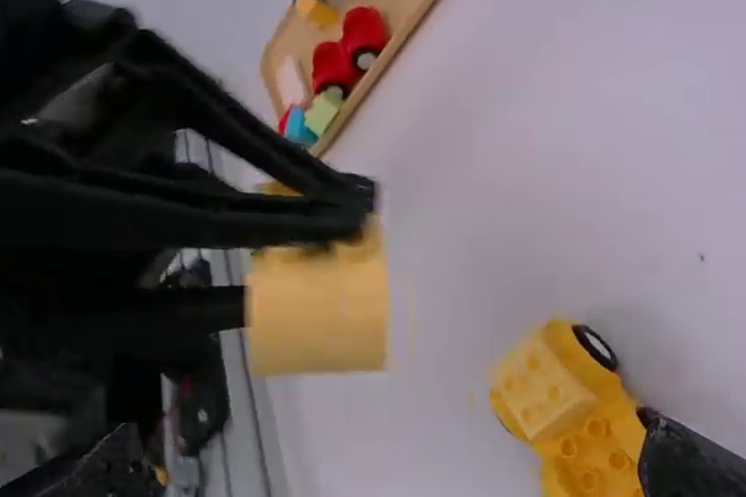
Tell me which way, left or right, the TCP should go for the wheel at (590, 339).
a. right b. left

a.

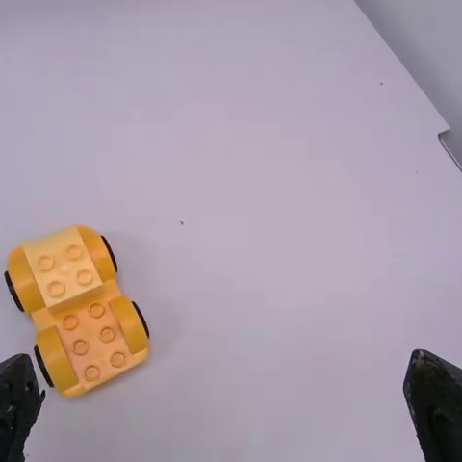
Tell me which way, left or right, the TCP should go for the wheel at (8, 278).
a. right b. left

b.

